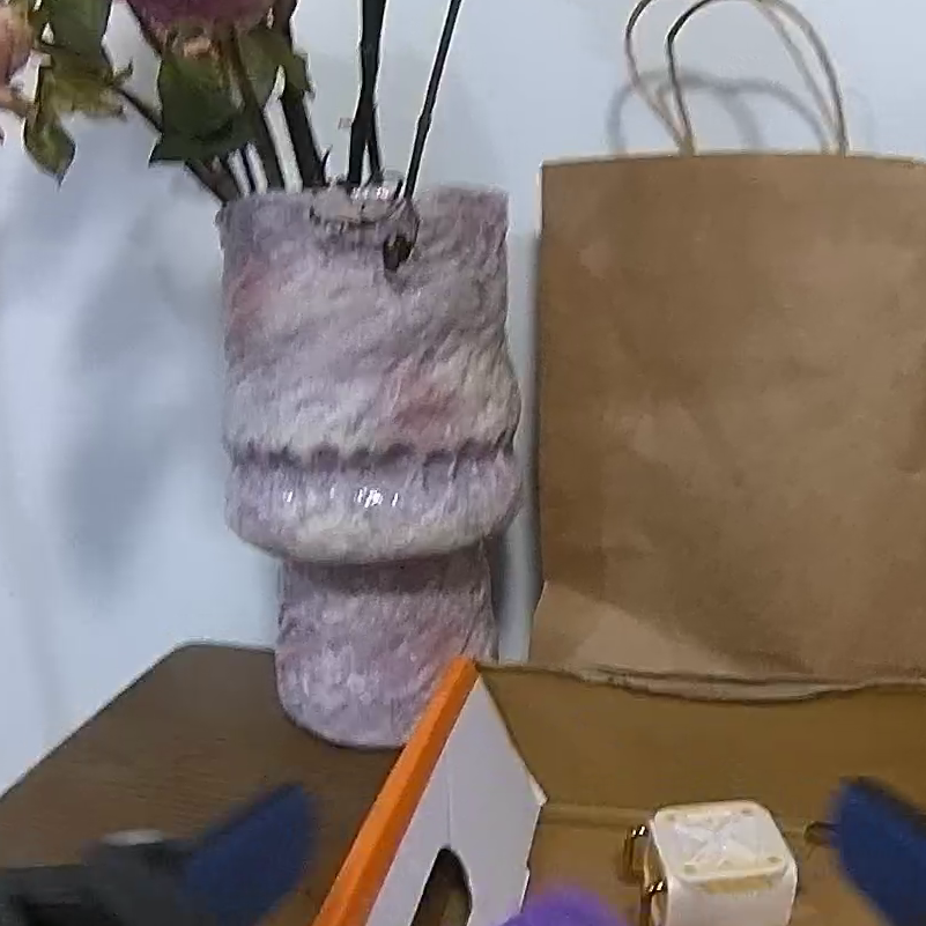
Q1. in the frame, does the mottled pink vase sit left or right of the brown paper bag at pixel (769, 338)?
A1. left

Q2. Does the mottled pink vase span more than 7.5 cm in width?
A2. yes

